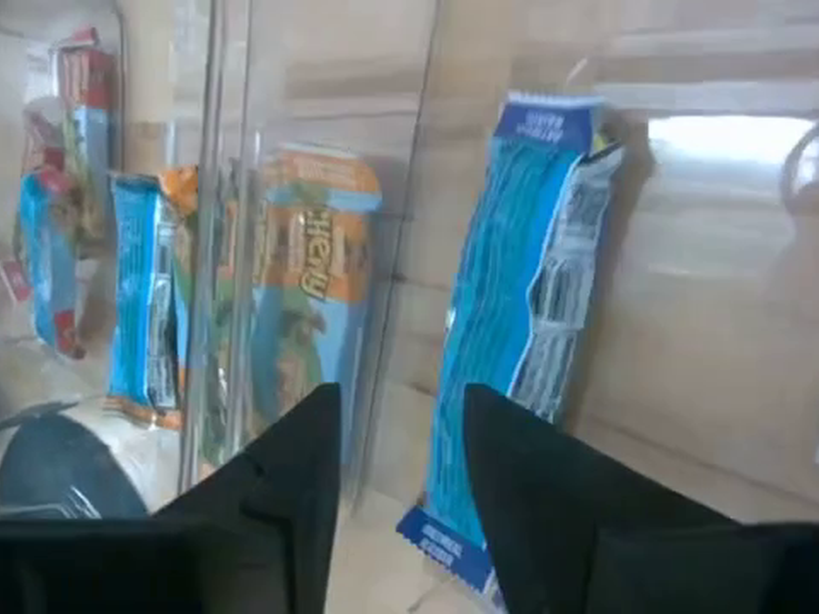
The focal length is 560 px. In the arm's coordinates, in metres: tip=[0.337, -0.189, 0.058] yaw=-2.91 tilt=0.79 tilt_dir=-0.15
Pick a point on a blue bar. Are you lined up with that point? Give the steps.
Blue bar: pixel (519, 324)
Spot straight below the gripper: (508, 370)
Gap right in the picture ≈ 0.002 m
Gap up in the picture ≈ 0.012 m
Picture right, in the arm's axes = (cos(yaw), sin(yaw)) = (cos(-2.91), sin(-2.91)) = (-0.973, -0.230)
Picture up, in the arm's axes = (-sin(yaw), cos(yaw)) = (0.230, -0.973)
Move = gap right × picture right + gap up × picture up = 0.002 × (-0.973, -0.230) + 0.012 × (0.230, -0.973) = (0.001, -0.012) m
Goal = tip + move = (0.337, -0.189) + (0.001, -0.012) = (0.338, -0.201) m
Distance to move = √(0.001² + (-0.012)²) = 0.012 m
Lined up (within 0.02 m)? 0.012 < 0.02, so yes
